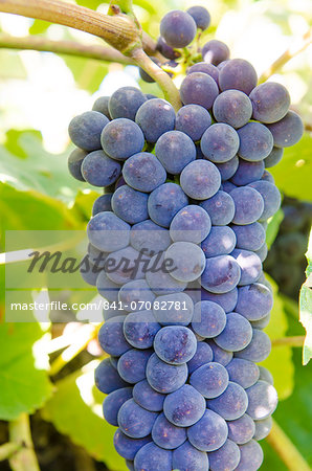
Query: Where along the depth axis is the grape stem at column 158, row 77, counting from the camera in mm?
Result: 271
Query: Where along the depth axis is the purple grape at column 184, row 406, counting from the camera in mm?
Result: 248
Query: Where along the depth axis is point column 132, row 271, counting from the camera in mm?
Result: 261
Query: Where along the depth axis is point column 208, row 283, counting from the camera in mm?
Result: 255
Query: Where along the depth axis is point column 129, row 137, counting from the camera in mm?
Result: 255
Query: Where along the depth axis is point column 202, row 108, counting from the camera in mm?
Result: 262
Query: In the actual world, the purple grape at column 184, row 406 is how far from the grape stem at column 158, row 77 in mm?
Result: 124
